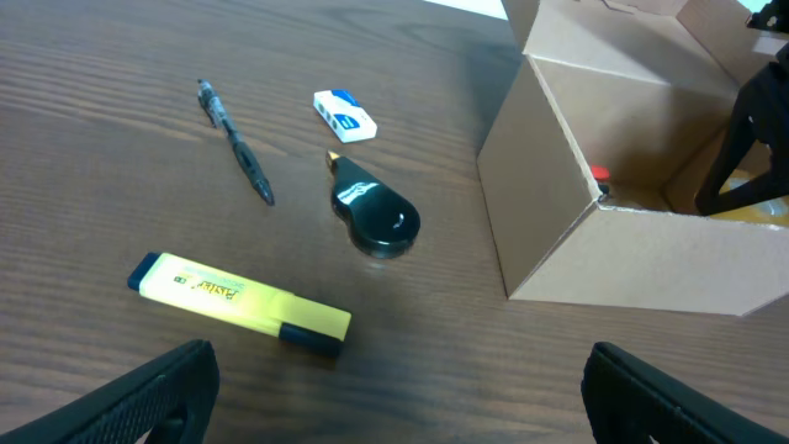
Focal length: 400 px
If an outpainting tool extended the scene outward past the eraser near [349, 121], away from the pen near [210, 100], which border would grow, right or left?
Right
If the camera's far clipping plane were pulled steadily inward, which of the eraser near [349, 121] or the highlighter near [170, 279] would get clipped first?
The eraser
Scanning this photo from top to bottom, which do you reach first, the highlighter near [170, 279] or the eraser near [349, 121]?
The eraser
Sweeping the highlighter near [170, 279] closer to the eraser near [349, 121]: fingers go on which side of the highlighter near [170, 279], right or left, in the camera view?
Left
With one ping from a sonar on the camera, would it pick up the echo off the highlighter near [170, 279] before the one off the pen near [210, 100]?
Yes
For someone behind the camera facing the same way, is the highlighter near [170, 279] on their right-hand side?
No
